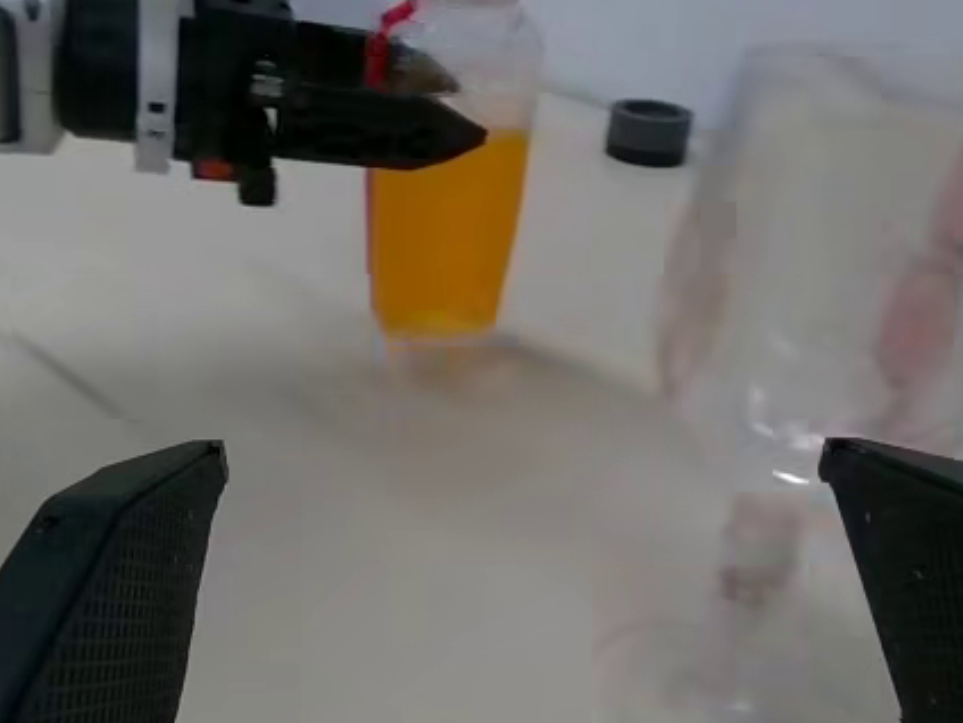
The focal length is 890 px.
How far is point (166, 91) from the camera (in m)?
0.284
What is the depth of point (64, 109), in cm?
28.8
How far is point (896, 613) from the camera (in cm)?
8.8
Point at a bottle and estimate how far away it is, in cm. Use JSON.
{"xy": [408, 218], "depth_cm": 34.8}
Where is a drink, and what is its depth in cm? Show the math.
Position in the image: (433, 291)
Edge pixels: (370, 232), (513, 237)
Apparent size = √((513 - 370)² + (237 - 232)²) = 143 px
Actual size ≈ 5.9 cm
Distance = focal length × actual size / apparent size = 890 × 5.9 / 143 = 36.7 cm
